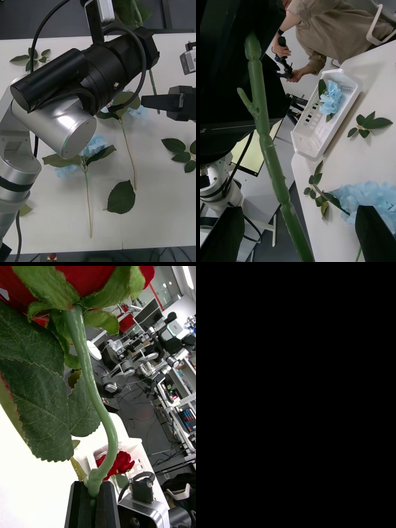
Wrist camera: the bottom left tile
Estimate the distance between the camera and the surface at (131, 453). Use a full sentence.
From the lens, the surface at (131, 453) is about 0.78 metres away.
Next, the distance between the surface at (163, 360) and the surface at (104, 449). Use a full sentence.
A straight line from the surface at (163, 360) to the surface at (104, 449) would be 1.94 metres long.
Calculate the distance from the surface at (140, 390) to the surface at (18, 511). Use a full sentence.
In the real scene, the surface at (140, 390) and the surface at (18, 511) are separated by 4.52 metres, point to point.
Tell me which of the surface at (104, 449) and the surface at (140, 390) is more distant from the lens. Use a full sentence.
Of the two, the surface at (104, 449) and the surface at (140, 390), the farther is the surface at (140, 390).
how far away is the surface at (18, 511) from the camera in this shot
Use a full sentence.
From where the picture was taken, the surface at (18, 511) is about 0.37 metres away.
